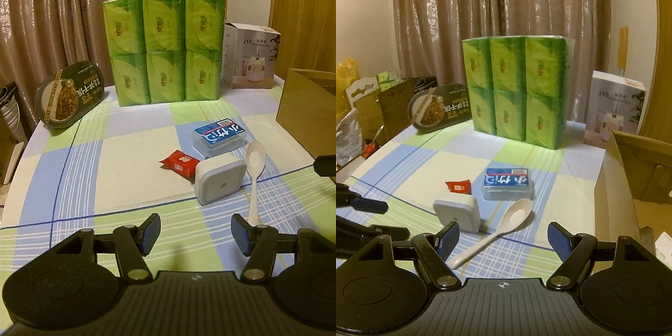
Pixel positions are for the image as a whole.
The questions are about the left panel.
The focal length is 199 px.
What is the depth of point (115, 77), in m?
0.381
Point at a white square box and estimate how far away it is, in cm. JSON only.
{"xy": [220, 178], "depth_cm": 23.2}
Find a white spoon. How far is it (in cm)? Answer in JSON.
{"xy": [254, 175], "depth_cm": 29.5}
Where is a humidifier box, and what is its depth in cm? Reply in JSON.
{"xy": [251, 55], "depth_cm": 45.1}
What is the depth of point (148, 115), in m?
0.410
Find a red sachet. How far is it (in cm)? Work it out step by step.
Pixel: (180, 162)
Edges: (176, 172), (185, 153)
Size in pixels = sqrt((185 - 176)^2 + (172 - 153)^2) = 21 px
True size ≈ 3.2 cm
Depth = focal length * true size / size in pixels = 199 * 3.2 / 21 = 30.3 cm
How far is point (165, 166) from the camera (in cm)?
30.6
